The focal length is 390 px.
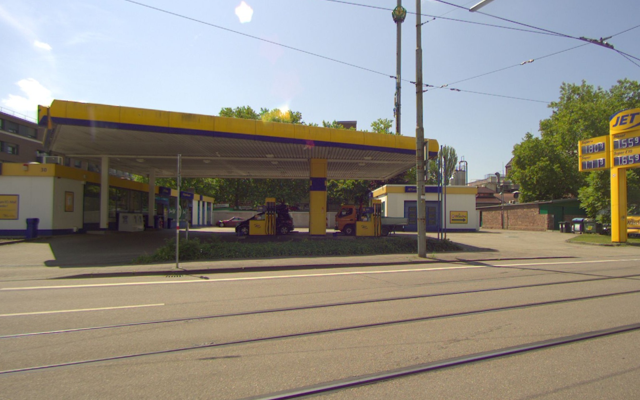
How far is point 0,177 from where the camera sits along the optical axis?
795 inches

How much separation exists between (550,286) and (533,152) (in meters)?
44.2

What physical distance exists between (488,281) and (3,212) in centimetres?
2268

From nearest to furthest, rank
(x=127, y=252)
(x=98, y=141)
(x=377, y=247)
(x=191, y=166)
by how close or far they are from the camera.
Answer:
(x=127, y=252) → (x=377, y=247) → (x=98, y=141) → (x=191, y=166)

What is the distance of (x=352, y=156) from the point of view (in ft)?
77.4

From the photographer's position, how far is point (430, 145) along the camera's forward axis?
825 inches

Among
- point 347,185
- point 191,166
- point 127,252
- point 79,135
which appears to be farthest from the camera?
point 347,185

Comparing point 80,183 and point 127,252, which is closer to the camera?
point 127,252

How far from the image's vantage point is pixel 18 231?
20047 mm

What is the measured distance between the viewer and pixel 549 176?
44833mm

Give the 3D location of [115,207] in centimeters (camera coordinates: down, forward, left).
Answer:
(51, 2686, 1375)

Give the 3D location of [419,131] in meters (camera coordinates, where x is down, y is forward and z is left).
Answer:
(-2.59, 15.31, -3.93)

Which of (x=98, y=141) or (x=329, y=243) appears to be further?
(x=98, y=141)

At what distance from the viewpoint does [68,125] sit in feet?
55.7

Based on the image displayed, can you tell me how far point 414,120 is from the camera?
1552 cm

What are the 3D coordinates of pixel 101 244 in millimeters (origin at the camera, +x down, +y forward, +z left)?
(1870, 17406, 9502)

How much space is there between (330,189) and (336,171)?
16141mm

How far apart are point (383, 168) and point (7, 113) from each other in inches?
2617

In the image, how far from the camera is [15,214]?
2016 cm

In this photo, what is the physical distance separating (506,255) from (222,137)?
13632 mm

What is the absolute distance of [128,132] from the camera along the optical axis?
59.3ft

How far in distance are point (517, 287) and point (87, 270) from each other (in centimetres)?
1079

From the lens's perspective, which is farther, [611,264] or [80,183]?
[80,183]
